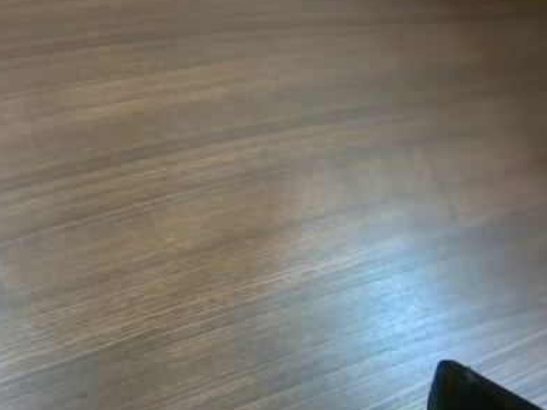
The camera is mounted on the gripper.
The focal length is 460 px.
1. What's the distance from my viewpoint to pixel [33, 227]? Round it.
About 36cm.
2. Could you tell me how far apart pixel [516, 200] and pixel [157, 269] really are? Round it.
About 40cm.
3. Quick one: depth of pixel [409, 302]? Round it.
About 45cm.
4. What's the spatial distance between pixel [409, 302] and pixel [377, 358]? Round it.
About 7cm.
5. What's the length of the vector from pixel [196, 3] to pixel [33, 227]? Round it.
About 31cm.
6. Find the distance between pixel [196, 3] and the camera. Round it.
About 51cm.
